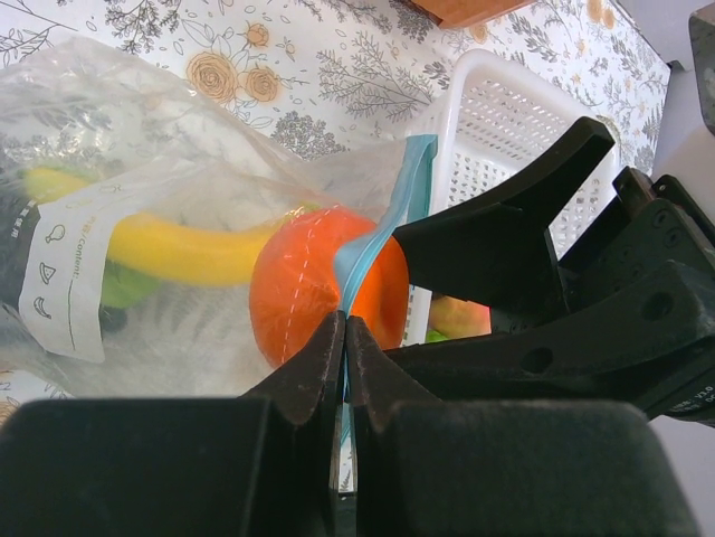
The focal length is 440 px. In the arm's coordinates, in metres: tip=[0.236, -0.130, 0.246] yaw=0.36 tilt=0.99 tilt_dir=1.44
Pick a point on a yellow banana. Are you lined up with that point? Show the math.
Yellow banana: at (162, 248)
Going straight down, the gripper lands at: (198, 290)
Gap right in the image ≈ -0.024 m
Gap up in the image ≈ 0.026 m
Image right, in the arm's axes = (cos(yaw), sin(yaw)) = (cos(0.36), sin(0.36)) = (0.936, 0.352)
Image up, in the arm's axes = (-sin(yaw), cos(yaw)) = (-0.352, 0.936)
Move = gap right × image right + gap up × image up = -0.024 × (0.936, 0.352) + 0.026 × (-0.352, 0.936) = (-0.032, 0.016) m
Goal = tip + move = (0.236, -0.130) + (-0.032, 0.016) = (0.204, -0.114) m
Distance to move = √((-0.032)² + 0.016²) = 0.036 m
Lined up (within 0.02 m)? 0.036 ≥ 0.02, so no
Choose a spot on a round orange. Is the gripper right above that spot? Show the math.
Round orange: at (294, 284)
Going straight down, the gripper lands at: (198, 290)
Gap right in the image ≈ -0.007 m, ignoring height (the point only appears right of the landing spot because of the viewpoint)
Gap up in the image ≈ 0.012 m
Image right, in the arm's axes = (cos(yaw), sin(yaw)) = (cos(0.36), sin(0.36)) = (0.936, 0.352)
Image up, in the arm's axes = (-sin(yaw), cos(yaw)) = (-0.352, 0.936)
Move = gap right × image right + gap up × image up = -0.007 × (0.936, 0.352) + 0.012 × (-0.352, 0.936) = (-0.011, 0.009) m
Goal = tip + move = (0.236, -0.130) + (-0.011, 0.009) = (0.225, -0.121) m
Distance to move = √((-0.011)² + 0.009²) = 0.014 m
Lined up (within 0.02 m)? 0.014 < 0.02, so yes
